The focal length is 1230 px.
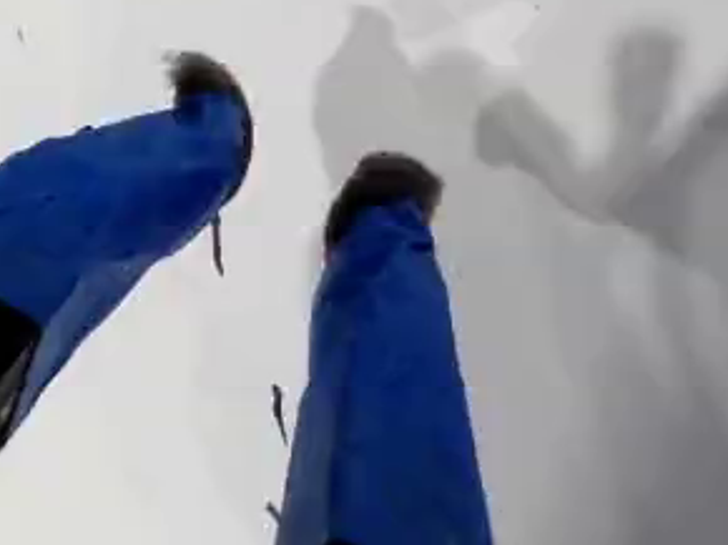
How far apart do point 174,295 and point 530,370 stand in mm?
78

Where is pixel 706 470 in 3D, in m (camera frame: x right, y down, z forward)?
(0.046, 0.027, 0.167)

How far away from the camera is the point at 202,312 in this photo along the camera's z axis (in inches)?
8.95

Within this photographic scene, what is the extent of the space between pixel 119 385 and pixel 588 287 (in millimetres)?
108

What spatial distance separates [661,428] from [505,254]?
3.4cm

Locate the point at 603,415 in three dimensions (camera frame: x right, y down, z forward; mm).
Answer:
(34, 20, 176)

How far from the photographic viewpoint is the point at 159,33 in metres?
0.226

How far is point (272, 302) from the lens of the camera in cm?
21.5

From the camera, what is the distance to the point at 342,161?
20.2cm

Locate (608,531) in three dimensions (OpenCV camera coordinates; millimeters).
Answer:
(35, 37, 178)

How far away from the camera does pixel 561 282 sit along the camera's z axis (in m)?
0.178

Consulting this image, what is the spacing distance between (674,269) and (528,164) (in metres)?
0.027

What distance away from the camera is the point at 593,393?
0.177 metres

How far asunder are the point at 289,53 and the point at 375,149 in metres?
0.024

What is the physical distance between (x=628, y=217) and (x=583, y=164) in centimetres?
1.0

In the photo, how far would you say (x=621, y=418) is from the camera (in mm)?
174

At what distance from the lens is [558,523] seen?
0.183 meters

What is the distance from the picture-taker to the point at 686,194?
16.5 centimetres
